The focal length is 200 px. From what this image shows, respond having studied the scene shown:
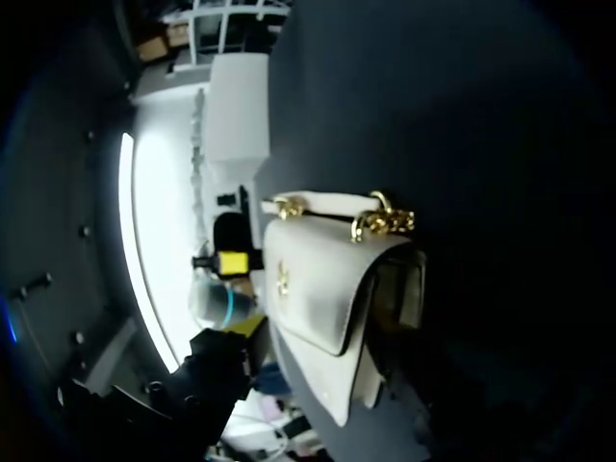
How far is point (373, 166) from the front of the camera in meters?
0.132

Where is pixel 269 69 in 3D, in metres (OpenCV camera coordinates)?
(-0.121, -0.424, 0.369)

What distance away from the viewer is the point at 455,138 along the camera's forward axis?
0.237 ft

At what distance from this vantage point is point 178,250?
2154mm

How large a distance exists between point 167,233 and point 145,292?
0.922 m

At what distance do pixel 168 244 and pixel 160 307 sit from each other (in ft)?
3.055

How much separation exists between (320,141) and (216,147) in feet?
0.967

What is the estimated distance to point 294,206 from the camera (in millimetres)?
213

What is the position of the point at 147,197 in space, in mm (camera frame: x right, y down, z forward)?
(-2203, -546, 1941)

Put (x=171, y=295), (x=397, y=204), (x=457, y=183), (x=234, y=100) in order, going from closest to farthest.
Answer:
(x=457, y=183) → (x=397, y=204) → (x=234, y=100) → (x=171, y=295)

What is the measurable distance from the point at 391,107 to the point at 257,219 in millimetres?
669

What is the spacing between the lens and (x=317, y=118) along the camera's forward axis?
19.6 centimetres

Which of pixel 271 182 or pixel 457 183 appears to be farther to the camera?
pixel 271 182

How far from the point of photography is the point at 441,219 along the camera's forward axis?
9.1 centimetres

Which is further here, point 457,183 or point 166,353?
point 166,353

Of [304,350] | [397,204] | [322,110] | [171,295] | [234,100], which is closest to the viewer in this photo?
[397,204]

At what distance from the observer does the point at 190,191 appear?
209.9 centimetres

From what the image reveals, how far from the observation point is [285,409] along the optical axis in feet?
9.674

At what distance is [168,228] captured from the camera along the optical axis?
82.11 inches

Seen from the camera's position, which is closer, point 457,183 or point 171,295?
point 457,183

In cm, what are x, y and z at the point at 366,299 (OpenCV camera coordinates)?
(2.1, 2.6, 8.3)

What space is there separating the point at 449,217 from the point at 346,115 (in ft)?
0.389

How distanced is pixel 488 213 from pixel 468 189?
15 millimetres
